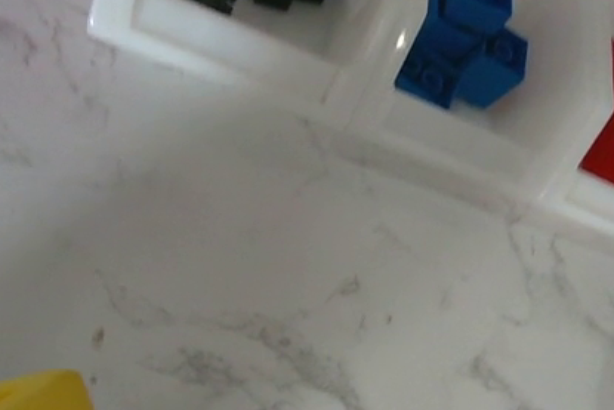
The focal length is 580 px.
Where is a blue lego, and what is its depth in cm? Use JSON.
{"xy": [494, 70], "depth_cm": 33.4}
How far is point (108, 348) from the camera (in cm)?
23.1
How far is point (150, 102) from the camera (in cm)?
27.2
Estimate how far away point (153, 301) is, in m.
0.245
